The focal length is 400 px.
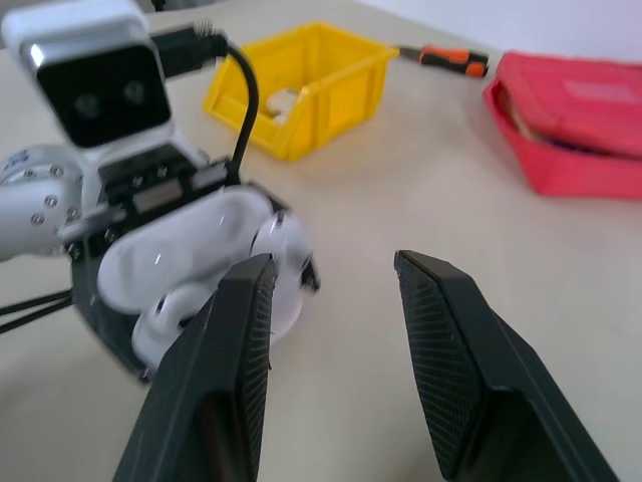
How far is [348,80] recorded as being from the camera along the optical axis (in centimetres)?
40.6

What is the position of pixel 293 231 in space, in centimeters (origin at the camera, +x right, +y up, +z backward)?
(-0.7, 0.3, -14.1)

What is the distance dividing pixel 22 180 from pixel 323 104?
0.856 feet

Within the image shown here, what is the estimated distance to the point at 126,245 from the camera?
0.396 ft

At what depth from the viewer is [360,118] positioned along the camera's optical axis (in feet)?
1.544

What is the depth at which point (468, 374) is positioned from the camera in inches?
2.36

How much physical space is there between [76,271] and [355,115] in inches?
14.48

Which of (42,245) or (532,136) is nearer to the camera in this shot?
(42,245)

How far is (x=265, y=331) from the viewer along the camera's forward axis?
76 mm

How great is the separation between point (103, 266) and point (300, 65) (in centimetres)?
45.0

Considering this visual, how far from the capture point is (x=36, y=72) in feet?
0.446

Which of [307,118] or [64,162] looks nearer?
[64,162]

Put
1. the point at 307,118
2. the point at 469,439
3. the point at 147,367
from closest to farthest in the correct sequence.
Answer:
the point at 469,439
the point at 147,367
the point at 307,118

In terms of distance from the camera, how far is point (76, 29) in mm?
143

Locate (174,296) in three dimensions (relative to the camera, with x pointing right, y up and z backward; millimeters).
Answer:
(-43, -17, -123)

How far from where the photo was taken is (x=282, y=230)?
139mm

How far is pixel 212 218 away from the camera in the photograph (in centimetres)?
13.3

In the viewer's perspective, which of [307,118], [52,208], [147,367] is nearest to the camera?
[147,367]

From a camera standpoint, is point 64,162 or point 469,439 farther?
point 64,162

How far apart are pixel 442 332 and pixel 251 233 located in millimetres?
84

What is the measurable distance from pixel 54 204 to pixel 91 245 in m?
0.088

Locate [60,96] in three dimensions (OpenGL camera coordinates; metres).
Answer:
(-0.093, 0.053, -0.145)

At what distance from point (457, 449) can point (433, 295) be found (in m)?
0.026
